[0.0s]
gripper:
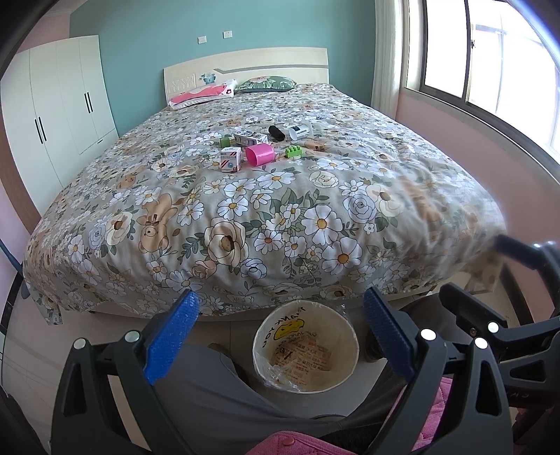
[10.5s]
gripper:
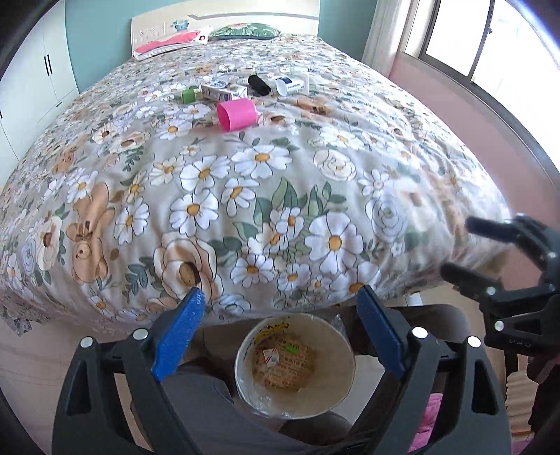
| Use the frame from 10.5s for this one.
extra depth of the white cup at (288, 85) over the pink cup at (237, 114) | 4 in |
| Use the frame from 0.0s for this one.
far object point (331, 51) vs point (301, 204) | point (331, 51) |
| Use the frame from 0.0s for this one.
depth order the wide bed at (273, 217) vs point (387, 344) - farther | the wide bed at (273, 217) |
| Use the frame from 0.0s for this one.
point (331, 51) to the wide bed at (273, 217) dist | 94 in |
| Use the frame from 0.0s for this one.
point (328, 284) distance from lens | 18 in |
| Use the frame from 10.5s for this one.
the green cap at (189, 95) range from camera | 16 in |
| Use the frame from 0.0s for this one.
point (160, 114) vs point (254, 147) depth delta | 39 in |
